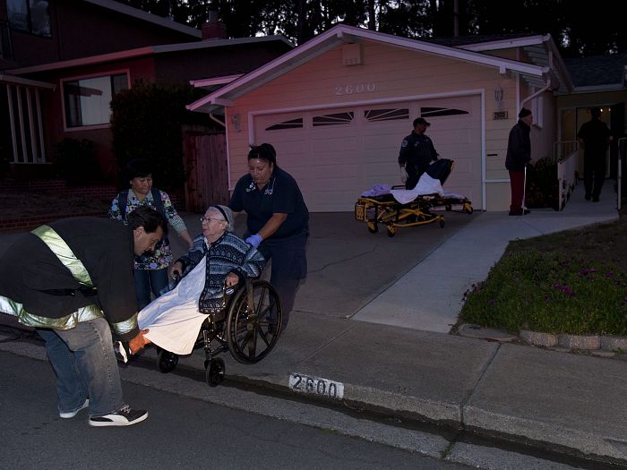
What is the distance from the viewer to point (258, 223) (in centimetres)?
541

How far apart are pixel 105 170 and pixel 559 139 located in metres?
15.6

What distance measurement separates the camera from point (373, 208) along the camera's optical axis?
11277 mm

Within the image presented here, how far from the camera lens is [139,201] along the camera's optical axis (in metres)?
5.76

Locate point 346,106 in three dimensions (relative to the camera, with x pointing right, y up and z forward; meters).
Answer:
(0.77, 3.03, 13.78)

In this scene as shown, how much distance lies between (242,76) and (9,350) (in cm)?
995

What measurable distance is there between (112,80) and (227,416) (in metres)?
16.9

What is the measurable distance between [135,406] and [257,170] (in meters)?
2.17

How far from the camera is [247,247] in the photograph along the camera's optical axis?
4900 mm

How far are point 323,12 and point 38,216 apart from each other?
28.8 m

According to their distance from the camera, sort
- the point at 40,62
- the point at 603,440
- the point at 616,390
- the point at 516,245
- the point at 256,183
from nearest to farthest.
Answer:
the point at 603,440, the point at 616,390, the point at 256,183, the point at 516,245, the point at 40,62

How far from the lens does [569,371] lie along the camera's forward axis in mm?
4729

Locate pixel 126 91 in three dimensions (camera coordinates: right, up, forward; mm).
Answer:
(-5033, 3865, 15965)

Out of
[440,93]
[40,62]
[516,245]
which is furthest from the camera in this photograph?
[40,62]

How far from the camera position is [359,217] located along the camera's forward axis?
10005 millimetres

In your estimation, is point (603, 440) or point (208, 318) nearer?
point (603, 440)

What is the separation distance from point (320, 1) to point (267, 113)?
25.0 metres

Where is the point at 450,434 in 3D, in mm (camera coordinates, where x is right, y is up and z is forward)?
(955, -1387, 4049)

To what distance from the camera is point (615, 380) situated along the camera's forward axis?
179 inches

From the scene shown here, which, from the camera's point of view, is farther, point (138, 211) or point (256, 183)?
point (256, 183)

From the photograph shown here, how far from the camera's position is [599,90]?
63.9 ft

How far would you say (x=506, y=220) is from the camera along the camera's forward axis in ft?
35.1
